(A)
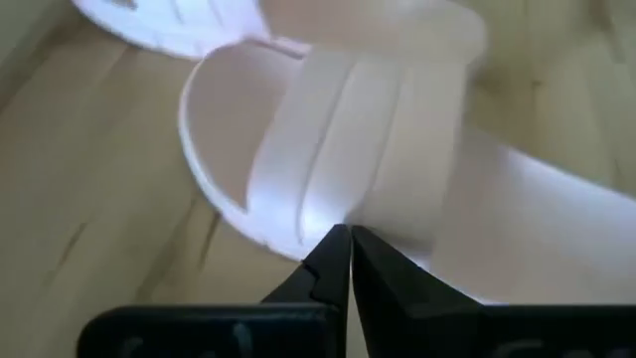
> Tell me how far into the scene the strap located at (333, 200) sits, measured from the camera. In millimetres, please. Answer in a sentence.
That's 114 millimeters.
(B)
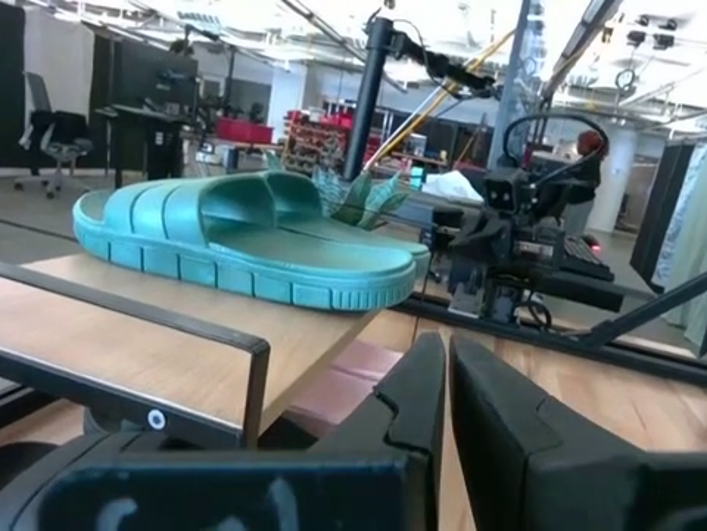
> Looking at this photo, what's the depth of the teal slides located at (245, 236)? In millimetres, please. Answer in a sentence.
I'd say 373 millimeters.
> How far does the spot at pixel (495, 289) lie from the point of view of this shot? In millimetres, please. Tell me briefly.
Close to 728 millimeters.
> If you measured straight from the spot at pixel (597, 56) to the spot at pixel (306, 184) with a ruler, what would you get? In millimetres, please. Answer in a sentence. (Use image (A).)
They're about 285 millimeters apart.
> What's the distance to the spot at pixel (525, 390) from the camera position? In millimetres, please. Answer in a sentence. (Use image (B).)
I'd say 73 millimeters.
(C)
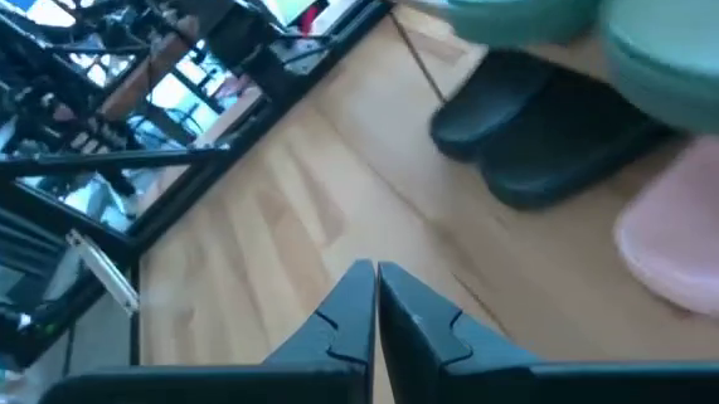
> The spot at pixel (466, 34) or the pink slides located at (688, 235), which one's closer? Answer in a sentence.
The spot at pixel (466, 34) is closest.
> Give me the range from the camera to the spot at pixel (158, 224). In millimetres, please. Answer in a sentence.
The camera is 659 millimeters from the spot at pixel (158, 224).
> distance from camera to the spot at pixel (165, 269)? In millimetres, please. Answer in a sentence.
The depth is 598 millimeters.
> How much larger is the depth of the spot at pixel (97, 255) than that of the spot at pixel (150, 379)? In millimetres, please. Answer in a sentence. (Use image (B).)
My estimate is 153 millimeters.
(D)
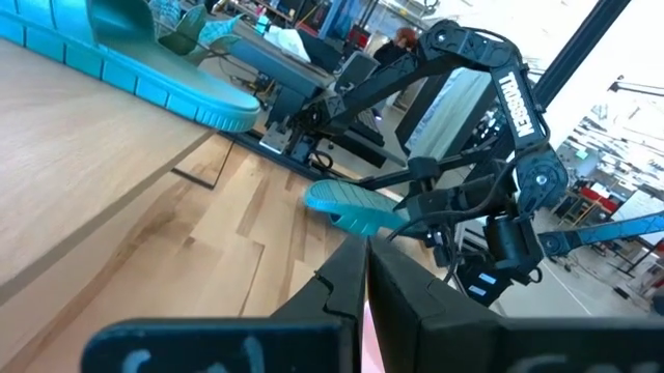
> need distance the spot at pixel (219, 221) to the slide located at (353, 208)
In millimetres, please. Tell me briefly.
Approximately 206 millimeters.
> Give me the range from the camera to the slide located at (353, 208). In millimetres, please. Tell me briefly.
536 millimeters.
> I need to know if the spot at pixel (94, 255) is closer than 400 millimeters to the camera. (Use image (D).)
yes
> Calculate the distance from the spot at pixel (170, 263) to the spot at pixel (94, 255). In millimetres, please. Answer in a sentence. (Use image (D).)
I'd say 66 millimeters.
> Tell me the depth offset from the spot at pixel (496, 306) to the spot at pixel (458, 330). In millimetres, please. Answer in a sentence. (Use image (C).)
My estimate is -222 millimeters.
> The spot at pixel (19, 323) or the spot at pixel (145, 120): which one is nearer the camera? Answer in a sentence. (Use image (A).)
It looks like the spot at pixel (19, 323) is nearer.
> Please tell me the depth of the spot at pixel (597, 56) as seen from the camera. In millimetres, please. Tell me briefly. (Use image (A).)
About 255 millimeters.
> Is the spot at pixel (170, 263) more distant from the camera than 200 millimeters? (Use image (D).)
yes
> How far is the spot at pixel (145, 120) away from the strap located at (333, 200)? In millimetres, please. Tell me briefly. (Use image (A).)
About 120 millimeters.
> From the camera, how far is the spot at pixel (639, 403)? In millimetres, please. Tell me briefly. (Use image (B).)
About 539 millimeters from the camera.
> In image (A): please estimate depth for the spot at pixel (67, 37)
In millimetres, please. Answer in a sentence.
Its depth is about 185 millimeters.
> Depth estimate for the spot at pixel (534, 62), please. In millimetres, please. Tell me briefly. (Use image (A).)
Around 238 millimeters.
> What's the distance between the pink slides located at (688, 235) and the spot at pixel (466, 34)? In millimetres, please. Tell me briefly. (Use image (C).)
Straight line: 173 millimeters.
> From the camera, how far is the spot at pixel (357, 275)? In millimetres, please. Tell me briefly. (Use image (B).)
Estimated at 314 millimeters.
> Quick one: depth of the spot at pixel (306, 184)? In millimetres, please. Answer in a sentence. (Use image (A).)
It's roughly 117 millimeters from the lens.
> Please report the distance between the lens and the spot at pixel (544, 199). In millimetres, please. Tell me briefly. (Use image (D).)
435 millimeters or so.
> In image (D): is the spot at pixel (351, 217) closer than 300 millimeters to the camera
no
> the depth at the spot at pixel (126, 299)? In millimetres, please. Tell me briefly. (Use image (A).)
136 millimeters, roughly.
